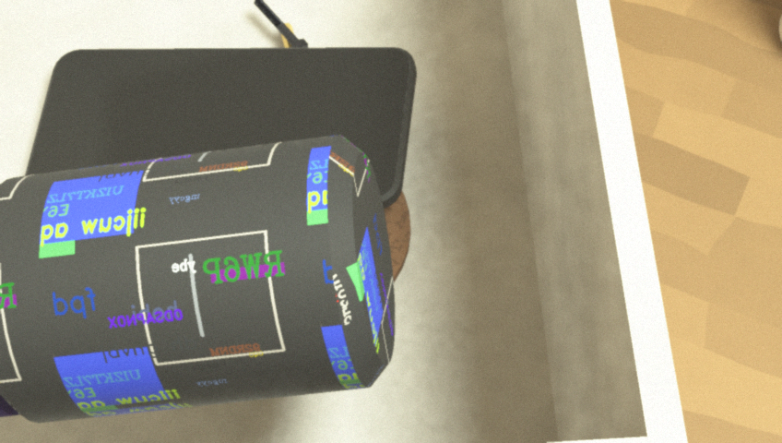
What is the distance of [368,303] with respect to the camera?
1.512ft

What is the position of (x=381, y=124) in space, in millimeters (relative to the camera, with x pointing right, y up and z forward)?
(-4, 37, 615)

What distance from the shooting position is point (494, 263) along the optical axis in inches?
24.13

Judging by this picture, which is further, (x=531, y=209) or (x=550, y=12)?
(x=531, y=209)

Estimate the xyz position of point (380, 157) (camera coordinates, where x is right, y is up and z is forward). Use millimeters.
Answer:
(-4, 24, 607)

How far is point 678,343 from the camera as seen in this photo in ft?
1.96

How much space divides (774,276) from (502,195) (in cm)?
10.8

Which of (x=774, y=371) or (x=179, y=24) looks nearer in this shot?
(x=774, y=371)

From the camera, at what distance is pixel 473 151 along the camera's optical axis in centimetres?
64.2

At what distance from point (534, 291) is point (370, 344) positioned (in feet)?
0.52

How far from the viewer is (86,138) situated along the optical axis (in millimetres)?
634

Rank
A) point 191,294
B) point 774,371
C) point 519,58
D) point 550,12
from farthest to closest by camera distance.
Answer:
point 519,58
point 774,371
point 550,12
point 191,294

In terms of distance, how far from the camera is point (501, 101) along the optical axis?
25.85 inches

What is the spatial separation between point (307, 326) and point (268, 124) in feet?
0.61

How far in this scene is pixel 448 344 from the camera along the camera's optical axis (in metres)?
0.59

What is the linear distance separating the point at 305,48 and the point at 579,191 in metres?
0.19

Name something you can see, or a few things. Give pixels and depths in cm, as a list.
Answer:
- phone [225, 104]: 63.1 cm

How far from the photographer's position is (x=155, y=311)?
45.3 cm
